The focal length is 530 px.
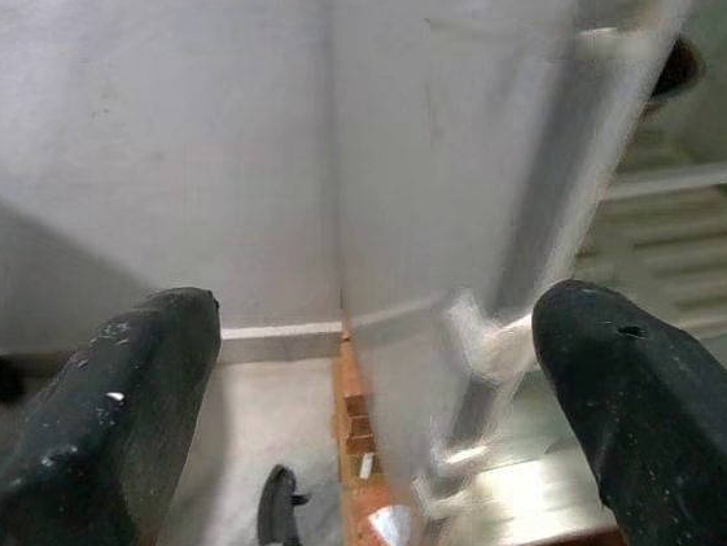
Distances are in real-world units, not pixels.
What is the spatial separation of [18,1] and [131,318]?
58.1 cm

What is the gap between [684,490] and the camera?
6.3cm

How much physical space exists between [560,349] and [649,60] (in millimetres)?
80

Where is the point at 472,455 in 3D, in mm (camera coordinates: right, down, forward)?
(63, 106, 302)

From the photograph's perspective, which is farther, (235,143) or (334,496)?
(334,496)

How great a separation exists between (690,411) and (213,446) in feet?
2.862

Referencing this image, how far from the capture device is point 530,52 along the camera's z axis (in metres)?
0.152

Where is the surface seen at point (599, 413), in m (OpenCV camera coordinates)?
(0.036, 0.022, 0.081)

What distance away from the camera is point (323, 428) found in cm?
86.7

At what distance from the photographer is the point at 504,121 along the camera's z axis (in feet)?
0.572

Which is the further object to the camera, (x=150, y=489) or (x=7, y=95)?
(x=7, y=95)

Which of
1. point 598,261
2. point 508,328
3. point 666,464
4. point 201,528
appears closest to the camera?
point 666,464

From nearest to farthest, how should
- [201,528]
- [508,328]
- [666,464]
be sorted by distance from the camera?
[666,464], [508,328], [201,528]

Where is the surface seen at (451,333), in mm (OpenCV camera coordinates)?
(43, 31, 261)

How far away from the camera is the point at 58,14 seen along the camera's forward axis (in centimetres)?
51.3

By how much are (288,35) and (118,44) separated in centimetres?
17.4

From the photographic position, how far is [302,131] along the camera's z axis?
633 mm

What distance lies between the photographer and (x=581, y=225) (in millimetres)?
170

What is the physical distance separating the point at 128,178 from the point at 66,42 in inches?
6.70

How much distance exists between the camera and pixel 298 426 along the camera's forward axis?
869 millimetres

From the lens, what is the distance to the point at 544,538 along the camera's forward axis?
1.778ft

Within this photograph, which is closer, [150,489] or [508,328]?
[150,489]

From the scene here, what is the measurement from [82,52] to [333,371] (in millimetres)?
603
